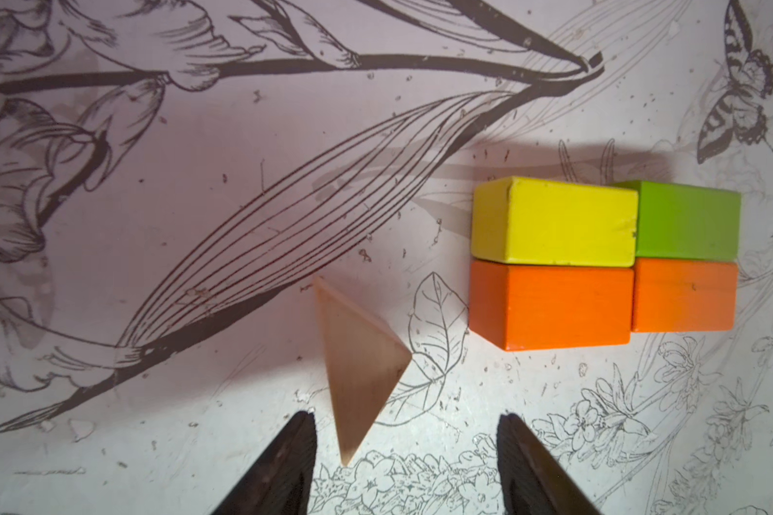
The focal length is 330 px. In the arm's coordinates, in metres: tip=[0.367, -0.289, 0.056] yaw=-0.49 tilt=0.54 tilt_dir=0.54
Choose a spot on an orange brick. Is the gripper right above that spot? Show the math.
Orange brick: at (536, 307)
Where the gripper would land: (395, 403)
Gap right in the picture ≈ 0.053 m
Gap up in the picture ≈ 0.028 m
Picture right, in the arm's axes = (cos(yaw), sin(yaw)) = (cos(-0.49), sin(-0.49)) = (0.882, -0.471)
Picture up, in the arm's axes = (-sin(yaw), cos(yaw)) = (0.471, 0.882)
Move = gap right × picture right + gap up × picture up = 0.053 × (0.882, -0.471) + 0.028 × (0.471, 0.882) = (0.060, 0.000) m
New position = tip + move = (0.367, -0.289) + (0.060, 0.000) = (0.427, -0.289) m
Length of the move = √(0.060² + 0.000²) = 0.060 m
Lined up (within 0.02 m)? 0.060 ≥ 0.02, so no
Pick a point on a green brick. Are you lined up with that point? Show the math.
Green brick: at (689, 218)
Where the gripper would land: (395, 403)
Gap right in the picture ≈ 0.130 m
Gap up in the picture ≈ 0.060 m
Picture right, in the arm's axes = (cos(yaw), sin(yaw)) = (cos(-0.49), sin(-0.49)) = (0.882, -0.471)
Picture up, in the arm's axes = (-sin(yaw), cos(yaw)) = (0.471, 0.882)
Move = gap right × picture right + gap up × picture up = 0.130 × (0.882, -0.471) + 0.060 × (0.471, 0.882) = (0.143, -0.008) m
New position = tip + move = (0.367, -0.289) + (0.143, -0.008) = (0.510, -0.297) m
Length of the move = √(0.143² + (-0.008)²) = 0.143 m
Lined up (within 0.02 m)? 0.143 ≥ 0.02, so no
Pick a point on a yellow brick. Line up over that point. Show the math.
Yellow brick: at (539, 222)
Where the gripper would land: (395, 403)
Gap right in the picture ≈ 0.054 m
Gap up in the picture ≈ 0.058 m
Picture right, in the arm's axes = (cos(yaw), sin(yaw)) = (cos(-0.49), sin(-0.49)) = (0.882, -0.471)
Picture up, in the arm's axes = (-sin(yaw), cos(yaw)) = (0.471, 0.882)
Move = gap right × picture right + gap up × picture up = 0.054 × (0.882, -0.471) + 0.058 × (0.471, 0.882) = (0.075, 0.026) m
New position = tip + move = (0.367, -0.289) + (0.075, 0.026) = (0.442, -0.263) m
Length of the move = √(0.075² + 0.026²) = 0.079 m
Lined up to begin with (within 0.02 m)? 0.079 ≥ 0.02, so no
